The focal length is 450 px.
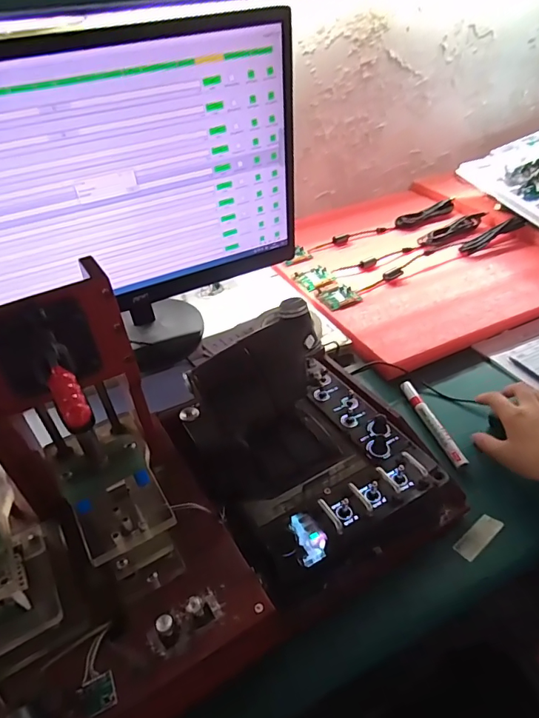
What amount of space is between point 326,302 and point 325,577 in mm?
445

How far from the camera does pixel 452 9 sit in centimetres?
87.4

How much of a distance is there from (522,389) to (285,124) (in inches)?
17.12

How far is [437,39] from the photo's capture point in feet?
2.939

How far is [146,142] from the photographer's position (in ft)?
1.770

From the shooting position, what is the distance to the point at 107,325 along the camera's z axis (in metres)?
0.320

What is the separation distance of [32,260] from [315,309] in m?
0.394

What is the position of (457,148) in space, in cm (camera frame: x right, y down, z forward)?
(41.8, -46.5, 103.4)

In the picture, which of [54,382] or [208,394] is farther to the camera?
[208,394]

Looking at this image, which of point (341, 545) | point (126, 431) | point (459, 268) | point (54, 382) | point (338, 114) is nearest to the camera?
point (54, 382)

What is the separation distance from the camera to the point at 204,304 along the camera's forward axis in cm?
75.6

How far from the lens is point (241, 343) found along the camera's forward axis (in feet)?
1.499

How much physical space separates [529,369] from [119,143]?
58.1 cm

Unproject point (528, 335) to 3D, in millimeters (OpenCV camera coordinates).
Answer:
(383, -33, 669)

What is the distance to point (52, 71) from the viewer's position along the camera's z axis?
46.4cm

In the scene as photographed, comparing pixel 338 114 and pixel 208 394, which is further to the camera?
pixel 338 114

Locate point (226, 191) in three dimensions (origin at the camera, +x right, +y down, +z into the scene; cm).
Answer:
(-5.8, -22.2, 61.4)

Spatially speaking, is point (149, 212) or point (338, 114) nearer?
point (149, 212)

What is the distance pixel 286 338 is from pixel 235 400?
82 millimetres

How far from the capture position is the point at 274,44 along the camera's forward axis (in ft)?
1.773

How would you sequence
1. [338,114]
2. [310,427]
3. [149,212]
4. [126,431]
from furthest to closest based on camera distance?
[338,114] > [149,212] > [310,427] > [126,431]

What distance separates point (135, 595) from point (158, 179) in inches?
18.38

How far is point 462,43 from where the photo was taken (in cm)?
91.6
